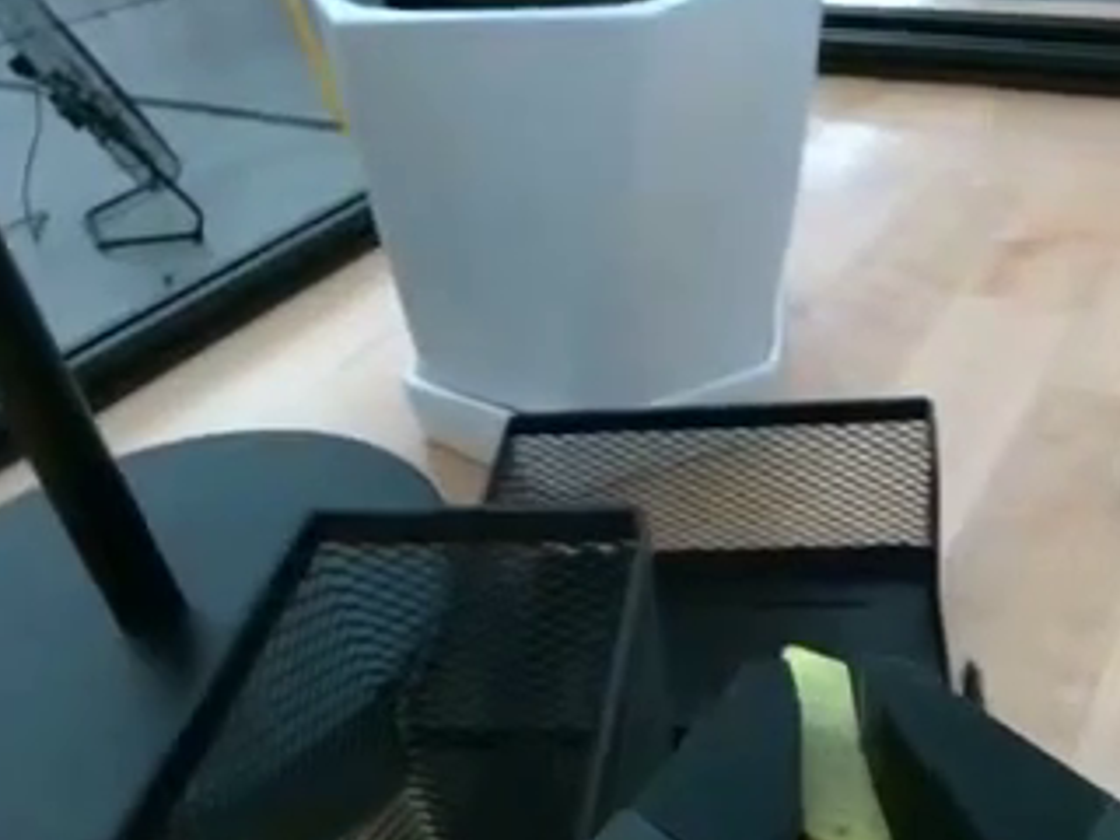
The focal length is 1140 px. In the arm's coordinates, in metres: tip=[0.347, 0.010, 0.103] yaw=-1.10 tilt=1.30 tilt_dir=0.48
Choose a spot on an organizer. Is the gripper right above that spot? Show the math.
Organizer: at (635, 540)
Spot straight below the gripper: below the picture
Gap right in the picture ≈ -0.022 m
Gap up in the picture ≈ 0.049 m
Picture right, in the arm's axes = (cos(yaw), sin(yaw)) = (cos(-1.10), sin(-1.10)) = (0.454, -0.891)
Picture up, in the arm's axes = (-sin(yaw), cos(yaw)) = (0.891, 0.454)
Move = gap right × picture right + gap up × picture up = -0.022 × (0.454, -0.891) + 0.049 × (0.891, 0.454) = (0.034, 0.042) m
Target = tip + move = (0.347, 0.010) + (0.034, 0.042) = (0.381, 0.052) m
Distance to move = √(0.034² + 0.042²) = 0.054 m
Lined up (within 0.02 m)? 0.054 ≥ 0.02, so no
